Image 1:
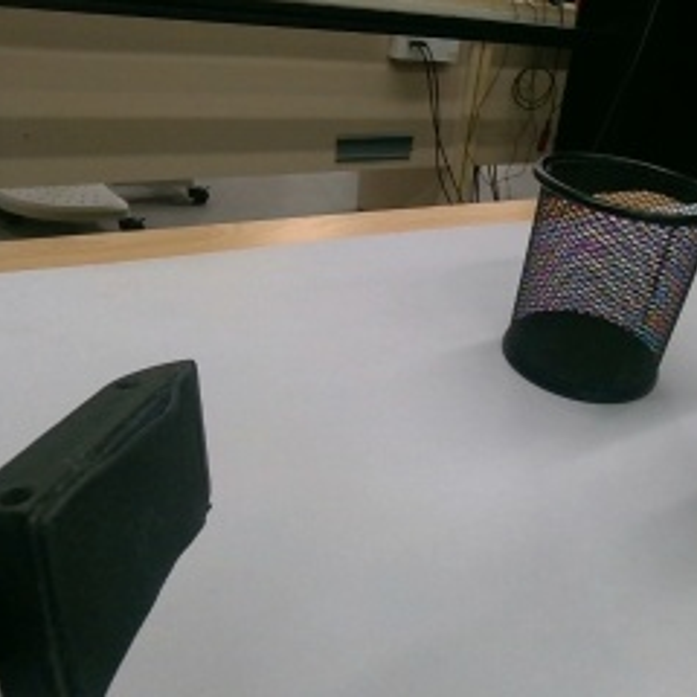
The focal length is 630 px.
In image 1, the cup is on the right.
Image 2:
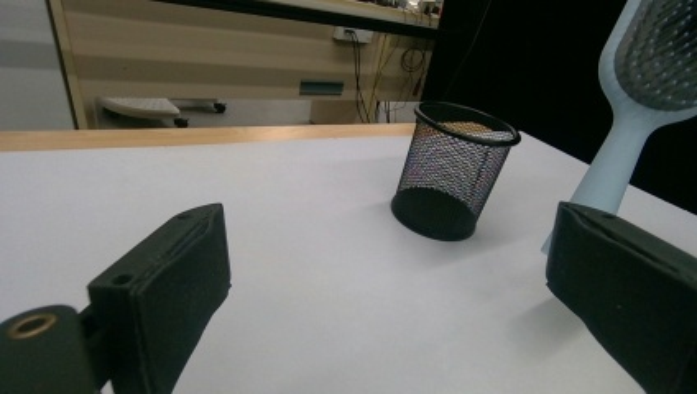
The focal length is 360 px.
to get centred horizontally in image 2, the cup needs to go left.
